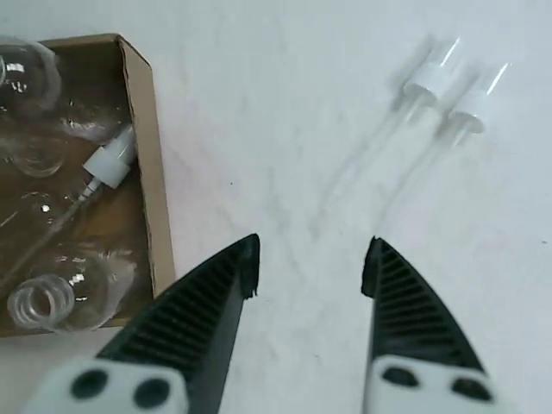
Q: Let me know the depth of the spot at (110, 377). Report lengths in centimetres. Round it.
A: Approx. 8 centimetres
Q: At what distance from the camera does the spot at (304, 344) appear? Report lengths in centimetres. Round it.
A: Approx. 26 centimetres
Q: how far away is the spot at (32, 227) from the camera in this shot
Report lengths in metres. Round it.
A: Approx. 0.26 metres
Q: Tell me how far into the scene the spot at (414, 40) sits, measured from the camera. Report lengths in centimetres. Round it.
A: Approx. 26 centimetres
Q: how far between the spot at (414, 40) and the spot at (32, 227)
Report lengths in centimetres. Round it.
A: Approx. 29 centimetres
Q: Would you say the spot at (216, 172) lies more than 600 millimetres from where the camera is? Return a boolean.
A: False
